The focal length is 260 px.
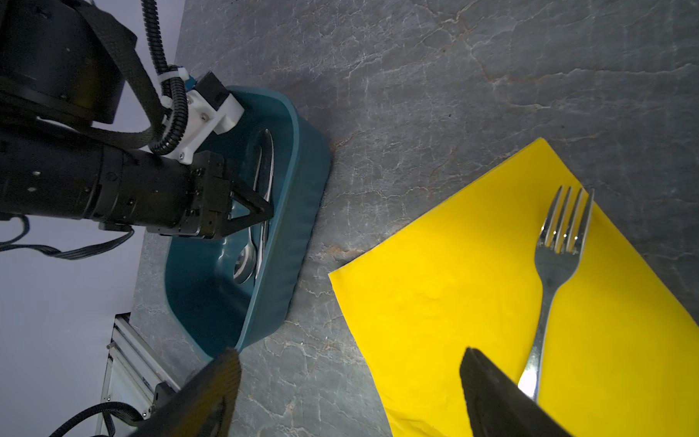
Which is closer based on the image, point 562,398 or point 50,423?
point 562,398

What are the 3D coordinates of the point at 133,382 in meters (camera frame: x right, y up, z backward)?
(-0.387, -0.275, -0.471)

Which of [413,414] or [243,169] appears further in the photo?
[243,169]

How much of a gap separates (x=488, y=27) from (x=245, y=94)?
22.3cm

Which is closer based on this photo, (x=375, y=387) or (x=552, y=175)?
(x=552, y=175)

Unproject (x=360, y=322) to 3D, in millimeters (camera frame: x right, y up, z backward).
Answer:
(10, -87, -236)

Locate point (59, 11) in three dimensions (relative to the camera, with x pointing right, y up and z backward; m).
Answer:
(-0.154, 0.103, -0.137)

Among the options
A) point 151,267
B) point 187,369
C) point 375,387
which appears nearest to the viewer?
point 375,387

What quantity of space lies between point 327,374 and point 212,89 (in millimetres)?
279

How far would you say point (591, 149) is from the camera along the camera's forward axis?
0.16 meters

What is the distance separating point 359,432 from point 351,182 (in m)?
0.21

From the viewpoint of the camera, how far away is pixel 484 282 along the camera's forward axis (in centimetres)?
18.8

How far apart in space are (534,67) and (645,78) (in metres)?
0.06

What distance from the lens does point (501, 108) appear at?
0.632ft

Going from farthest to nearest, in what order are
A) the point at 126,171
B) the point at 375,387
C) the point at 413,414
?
the point at 375,387 → the point at 413,414 → the point at 126,171

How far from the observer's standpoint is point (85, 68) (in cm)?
14.9

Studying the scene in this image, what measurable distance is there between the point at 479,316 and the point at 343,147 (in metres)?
0.18

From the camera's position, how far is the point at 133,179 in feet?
0.62

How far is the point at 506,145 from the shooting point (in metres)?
0.19

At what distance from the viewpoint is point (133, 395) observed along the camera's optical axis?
46.7 cm

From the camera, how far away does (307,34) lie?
1.009ft

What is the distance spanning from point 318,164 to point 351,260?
0.09 metres

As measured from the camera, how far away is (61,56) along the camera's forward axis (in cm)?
14.2
